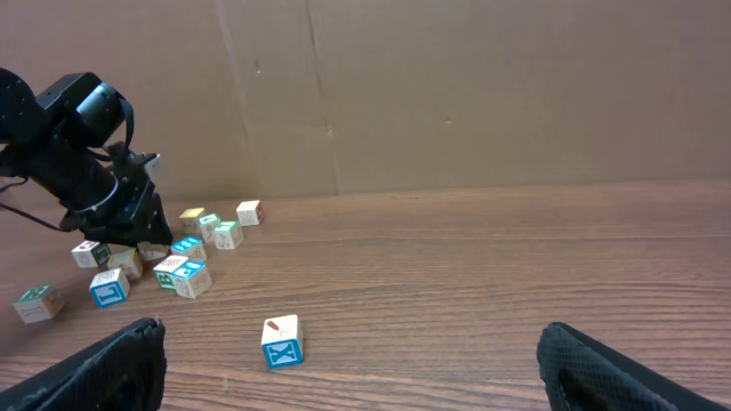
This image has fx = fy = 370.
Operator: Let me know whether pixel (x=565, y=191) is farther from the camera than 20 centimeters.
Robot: Yes.
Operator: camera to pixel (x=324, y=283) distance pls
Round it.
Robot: Pixel (x=324, y=283) sits about 43 centimeters away.
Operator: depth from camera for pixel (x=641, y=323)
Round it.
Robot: Roughly 32 centimeters from the viewpoint.
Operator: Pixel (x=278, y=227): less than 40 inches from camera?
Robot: Yes.
